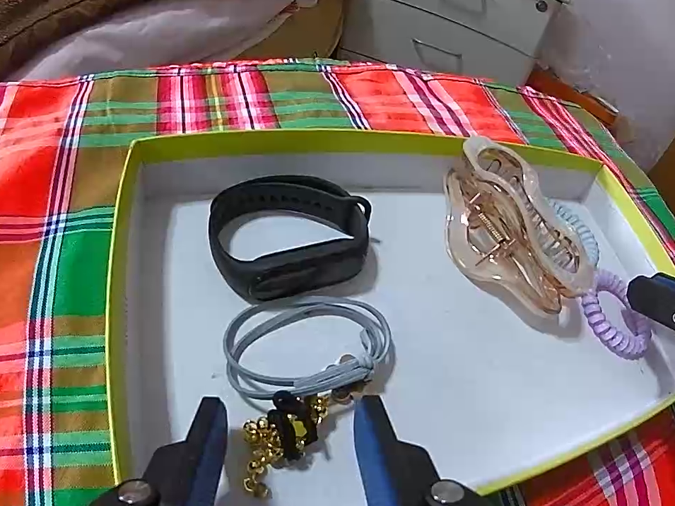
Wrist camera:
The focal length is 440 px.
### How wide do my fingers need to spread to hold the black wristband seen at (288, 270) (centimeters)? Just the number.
6.5

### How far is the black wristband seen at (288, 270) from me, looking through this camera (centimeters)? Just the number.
15.5

